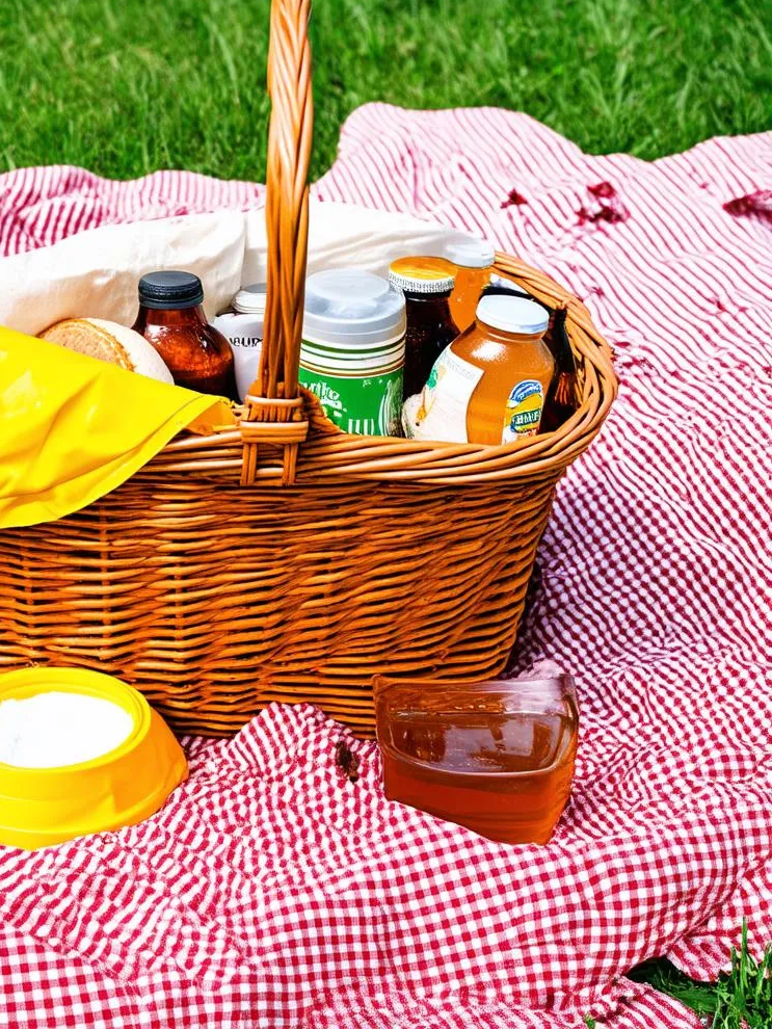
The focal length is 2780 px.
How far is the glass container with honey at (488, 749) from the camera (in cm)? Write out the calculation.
Opposite edges: (376, 735), (578, 735)
Real size: about 12.0 cm
Size in the image = 578 - 376 = 202 px
Distance = focal length * real size / size in the image = 2780 * 12.0 / 202 = 165.1 cm
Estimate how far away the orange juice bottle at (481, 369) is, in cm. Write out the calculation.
Opposite edges: (485, 294), (485, 445)
Real size: about 9.1 cm
Size in the image = 445 - 294 = 151 px
Distance = focal length * real size / size in the image = 2780 * 9.1 / 151 = 167.5 cm
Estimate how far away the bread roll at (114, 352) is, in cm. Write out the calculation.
Opposite edges: (40, 332), (173, 379)
Real size: about 8.7 cm
Size in the image = sqrt((173 - 40)^2 + (379 - 332)^2) = 141 px
Distance = focal length * real size / size in the image = 2780 * 8.7 / 141 = 171.5 cm
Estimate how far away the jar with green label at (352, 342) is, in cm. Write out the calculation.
Opposite edges: (356, 268), (349, 433)
Real size: about 10.0 cm
Size in the image = sqrt((356 - 349)^2 + (433 - 268)^2) = 165 px
Distance = focal length * real size / size in the image = 2780 * 10.0 / 165 = 168.5 cm
